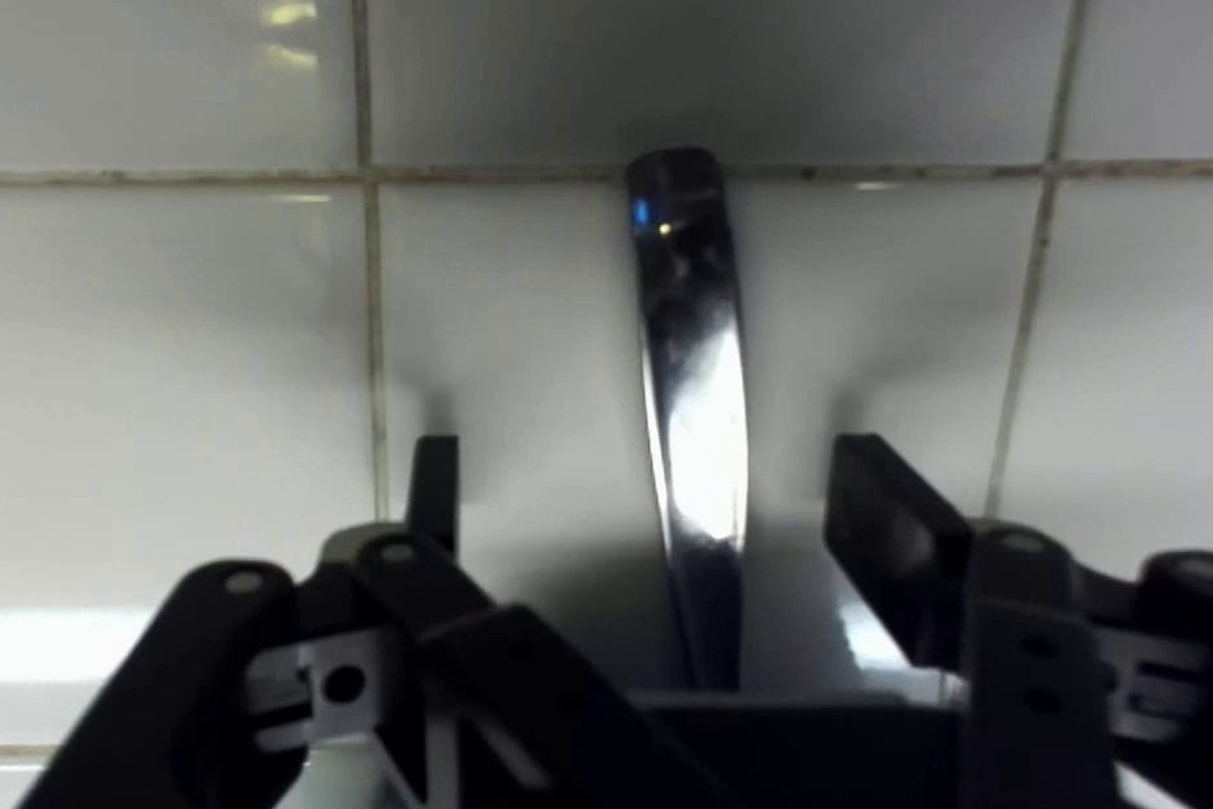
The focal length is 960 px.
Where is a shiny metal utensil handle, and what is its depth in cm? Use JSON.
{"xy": [695, 322], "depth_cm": 15.9}
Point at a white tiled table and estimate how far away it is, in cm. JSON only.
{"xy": [89, 414], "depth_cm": 16.7}
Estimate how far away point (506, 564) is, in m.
0.175
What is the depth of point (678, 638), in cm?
18.0
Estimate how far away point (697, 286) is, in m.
0.156
